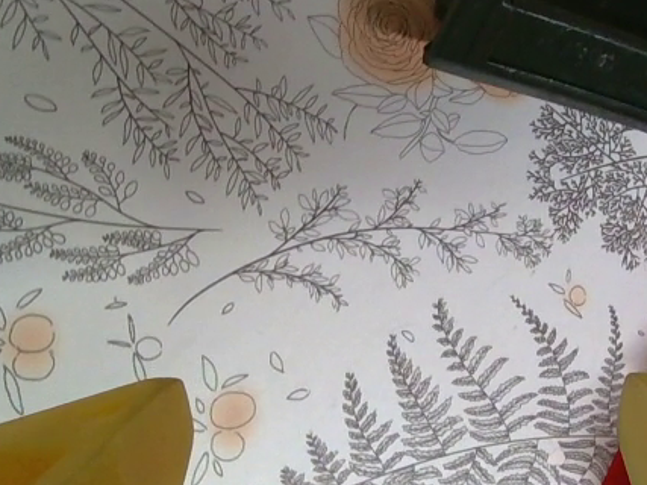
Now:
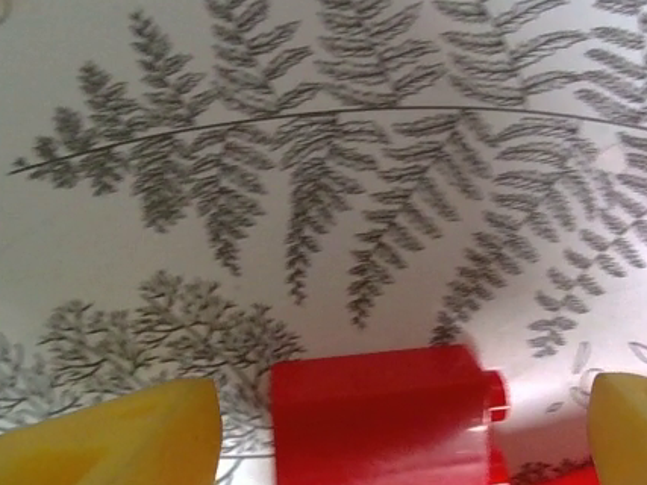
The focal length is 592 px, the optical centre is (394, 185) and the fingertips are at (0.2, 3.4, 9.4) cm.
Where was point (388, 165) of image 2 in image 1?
out of view
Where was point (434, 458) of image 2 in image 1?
out of view
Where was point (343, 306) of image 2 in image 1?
out of view
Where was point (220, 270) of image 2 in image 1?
out of view
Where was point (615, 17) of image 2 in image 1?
[550, 380]
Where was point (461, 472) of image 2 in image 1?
out of view
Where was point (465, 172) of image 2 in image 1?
[482, 482]
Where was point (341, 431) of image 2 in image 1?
out of view
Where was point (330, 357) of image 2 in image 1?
out of view
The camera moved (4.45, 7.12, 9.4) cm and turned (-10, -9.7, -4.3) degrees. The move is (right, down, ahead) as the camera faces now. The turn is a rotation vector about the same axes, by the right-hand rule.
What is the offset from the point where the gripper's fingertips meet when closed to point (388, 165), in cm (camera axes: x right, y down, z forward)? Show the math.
In image 1: out of view, so can't triangulate
Depth ≈ 11.0 cm
Right of the camera = (x - centre x) * depth / focal length = (388 - 394) * 11.0 / 592 = -0.1 cm
Down from the camera = (y - centre y) * depth / focal length = (165 - 185) * 11.0 / 592 = -0.4 cm
From the fingertips = (right, down, depth) - fingertips = (-0.1, -0.4, 11.0) - (0.2, 3.4, 9.4) = (-0.3, -3.8, 1.6) cm
Would the fingertips close on that exact spot? no
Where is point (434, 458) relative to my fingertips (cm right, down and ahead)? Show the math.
In image 1: out of view, so can't triangulate
Depth ≈ 10.4 cm
Right of the camera = (x - centre x) * depth / focal length = (434 - 394) * 10.4 / 592 = 0.7 cm
Down from the camera = (y - centre y) * depth / focal length = (458 - 185) * 10.4 / 592 = 4.8 cm
From the fingertips = (right, down, depth) - fingertips = (0.7, 4.8, 10.4) - (0.2, 3.4, 9.4) = (0.5, 1.4, 1.0) cm
Would the fingertips close on that exact spot? maybe
